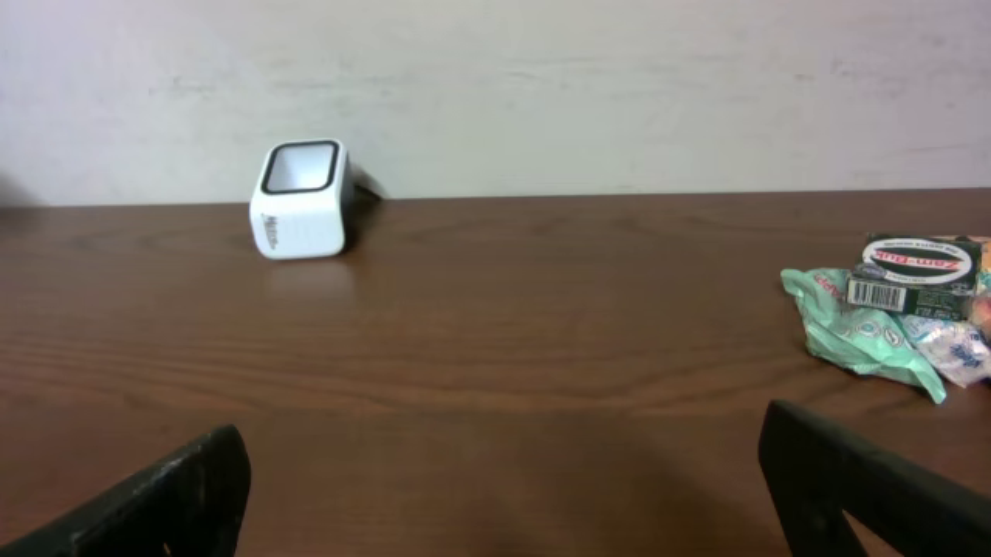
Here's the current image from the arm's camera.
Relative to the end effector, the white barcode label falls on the right.
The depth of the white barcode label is 33.3 centimetres.
